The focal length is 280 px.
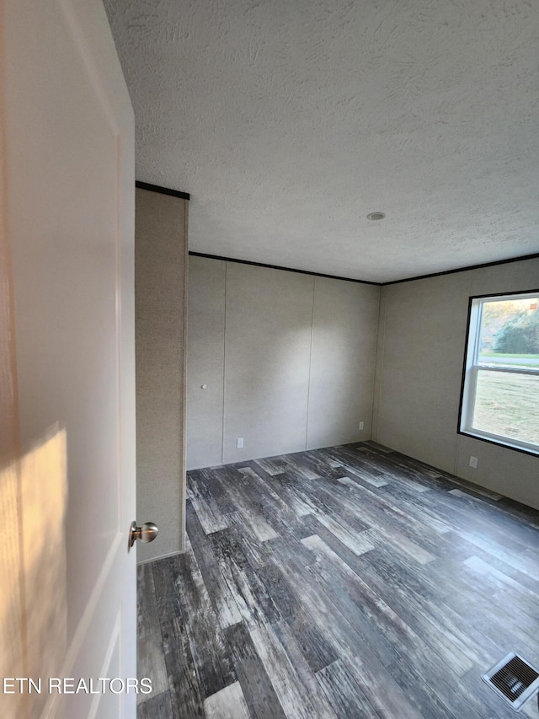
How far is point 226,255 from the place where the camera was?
10.3 ft

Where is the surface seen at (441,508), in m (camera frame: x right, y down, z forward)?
(1.65, 1.43, 2.68)

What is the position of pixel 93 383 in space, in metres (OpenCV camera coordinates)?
(-0.34, 0.05, 0.54)

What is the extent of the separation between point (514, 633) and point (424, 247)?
280cm

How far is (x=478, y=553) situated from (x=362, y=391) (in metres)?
2.44

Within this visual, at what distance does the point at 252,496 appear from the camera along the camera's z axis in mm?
2748

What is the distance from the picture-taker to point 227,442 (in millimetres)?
3383

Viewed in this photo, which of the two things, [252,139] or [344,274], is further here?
[344,274]

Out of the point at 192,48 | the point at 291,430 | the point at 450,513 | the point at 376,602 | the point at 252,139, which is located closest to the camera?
the point at 192,48

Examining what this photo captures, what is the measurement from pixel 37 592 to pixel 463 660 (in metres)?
2.02

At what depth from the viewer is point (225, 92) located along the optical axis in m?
1.05

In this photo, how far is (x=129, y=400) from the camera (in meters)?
0.83

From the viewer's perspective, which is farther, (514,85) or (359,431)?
(359,431)

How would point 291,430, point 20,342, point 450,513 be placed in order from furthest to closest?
point 291,430 → point 450,513 → point 20,342

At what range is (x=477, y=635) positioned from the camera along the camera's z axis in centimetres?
150

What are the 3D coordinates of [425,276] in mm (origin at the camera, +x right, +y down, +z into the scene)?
(2065, -1091, 3693)

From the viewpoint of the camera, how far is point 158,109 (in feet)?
3.76

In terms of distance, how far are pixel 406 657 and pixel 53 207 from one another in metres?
2.17

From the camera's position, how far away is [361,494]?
9.44ft

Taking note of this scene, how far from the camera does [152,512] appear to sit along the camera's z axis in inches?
72.3

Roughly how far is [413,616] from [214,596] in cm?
115

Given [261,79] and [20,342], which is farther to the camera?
[261,79]

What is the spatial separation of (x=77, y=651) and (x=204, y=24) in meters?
1.53
